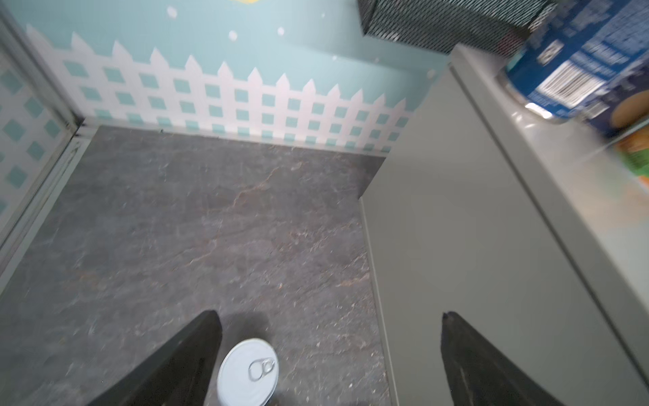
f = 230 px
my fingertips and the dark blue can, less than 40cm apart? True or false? True.
